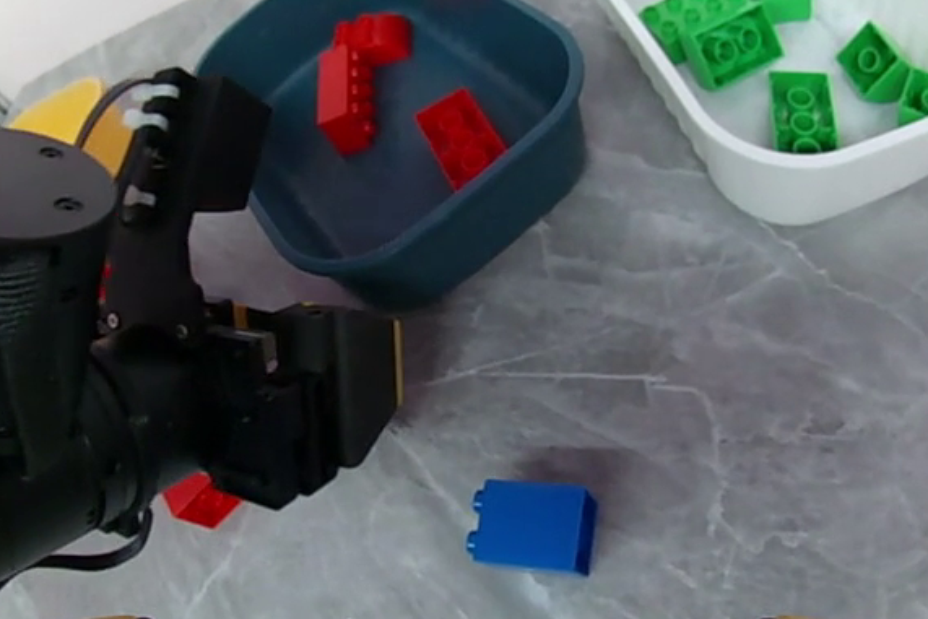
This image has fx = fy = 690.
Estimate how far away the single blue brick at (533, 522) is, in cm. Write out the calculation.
Actual size ≈ 3.2 cm
Edges: (528, 571), (537, 483)
Apparent size = √((537 − 528)² + (571 − 483)²) = 88 px
Depth = focal length × actual size / apparent size = 690 × 3.2 / 88 = 25.1 cm
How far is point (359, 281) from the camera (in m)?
0.293
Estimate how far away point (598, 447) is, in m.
0.274
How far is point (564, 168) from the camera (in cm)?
30.5
